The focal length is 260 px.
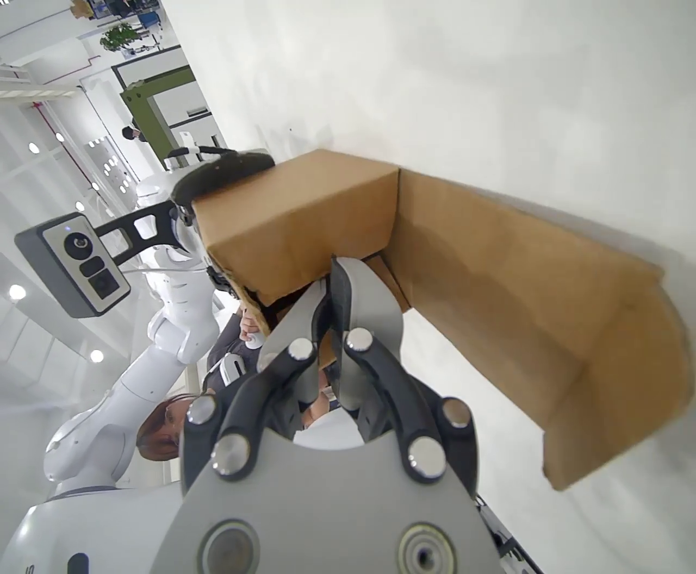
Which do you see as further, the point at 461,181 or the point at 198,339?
the point at 198,339

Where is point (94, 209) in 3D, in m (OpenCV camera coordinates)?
(-5.410, -1.325, 5.472)

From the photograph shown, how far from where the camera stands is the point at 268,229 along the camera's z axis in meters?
0.097

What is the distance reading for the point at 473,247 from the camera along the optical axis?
85 millimetres

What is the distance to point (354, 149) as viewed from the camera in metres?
0.121

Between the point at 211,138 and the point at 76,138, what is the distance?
619.8 cm

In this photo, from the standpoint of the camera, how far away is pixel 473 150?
68 millimetres

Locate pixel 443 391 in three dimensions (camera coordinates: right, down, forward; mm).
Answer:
(74, 86, 177)

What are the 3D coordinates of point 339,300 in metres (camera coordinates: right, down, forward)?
(0.000, 0.013, 0.109)

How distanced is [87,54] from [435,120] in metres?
7.337

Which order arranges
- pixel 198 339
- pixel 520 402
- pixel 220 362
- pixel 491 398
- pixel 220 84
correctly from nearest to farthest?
1. pixel 520 402
2. pixel 491 398
3. pixel 220 84
4. pixel 198 339
5. pixel 220 362

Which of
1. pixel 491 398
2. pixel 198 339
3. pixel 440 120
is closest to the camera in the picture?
pixel 440 120

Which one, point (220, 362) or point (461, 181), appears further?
point (220, 362)

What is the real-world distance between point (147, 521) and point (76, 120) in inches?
298.28

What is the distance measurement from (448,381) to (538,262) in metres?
0.122

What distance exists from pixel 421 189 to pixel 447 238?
0.067 ft

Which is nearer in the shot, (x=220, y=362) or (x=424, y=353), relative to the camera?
(x=424, y=353)

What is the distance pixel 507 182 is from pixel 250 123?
11.10 inches

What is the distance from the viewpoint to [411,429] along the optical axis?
0.192ft

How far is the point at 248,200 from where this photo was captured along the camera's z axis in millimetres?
113

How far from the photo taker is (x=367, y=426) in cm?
8.3

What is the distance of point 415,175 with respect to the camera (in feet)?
0.307

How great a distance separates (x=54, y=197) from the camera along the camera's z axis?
15.196 ft
